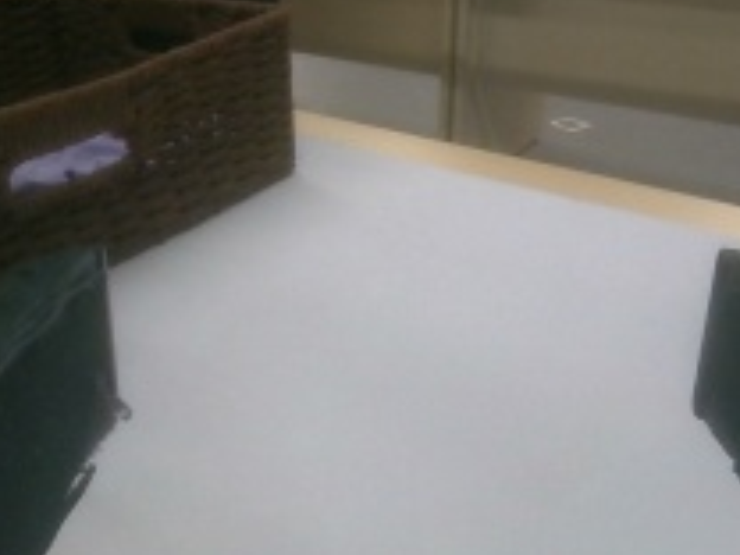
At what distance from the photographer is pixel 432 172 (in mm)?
571

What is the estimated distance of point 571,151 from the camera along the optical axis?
4.724 feet

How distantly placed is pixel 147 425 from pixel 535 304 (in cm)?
21.0

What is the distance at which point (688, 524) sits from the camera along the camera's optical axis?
29.2 centimetres

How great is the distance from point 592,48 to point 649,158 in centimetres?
22.2

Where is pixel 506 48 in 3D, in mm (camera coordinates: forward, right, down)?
(1381, 245, -413)

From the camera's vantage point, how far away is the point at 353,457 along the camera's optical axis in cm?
32.2

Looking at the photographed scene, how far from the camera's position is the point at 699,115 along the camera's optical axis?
1283mm

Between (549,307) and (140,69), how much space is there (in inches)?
10.22

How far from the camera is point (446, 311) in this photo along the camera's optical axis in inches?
16.31

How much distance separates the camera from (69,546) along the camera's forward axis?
28.2cm

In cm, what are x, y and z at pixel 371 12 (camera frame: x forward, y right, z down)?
(146.9, 0.3, -51.3)

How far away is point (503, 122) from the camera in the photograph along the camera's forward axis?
1462mm

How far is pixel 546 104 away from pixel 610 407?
114.1 cm

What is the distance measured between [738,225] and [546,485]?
31.9 cm

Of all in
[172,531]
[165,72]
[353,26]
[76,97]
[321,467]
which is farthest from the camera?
[353,26]

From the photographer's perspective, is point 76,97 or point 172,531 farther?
point 76,97

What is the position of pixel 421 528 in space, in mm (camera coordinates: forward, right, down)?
(292, 19, 92)

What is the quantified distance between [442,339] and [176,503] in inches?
6.12

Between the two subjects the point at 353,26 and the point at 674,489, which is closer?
the point at 674,489

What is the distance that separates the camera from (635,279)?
44.3 centimetres

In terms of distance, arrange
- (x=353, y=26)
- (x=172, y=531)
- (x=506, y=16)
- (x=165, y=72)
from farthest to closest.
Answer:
(x=353, y=26) > (x=506, y=16) > (x=165, y=72) > (x=172, y=531)
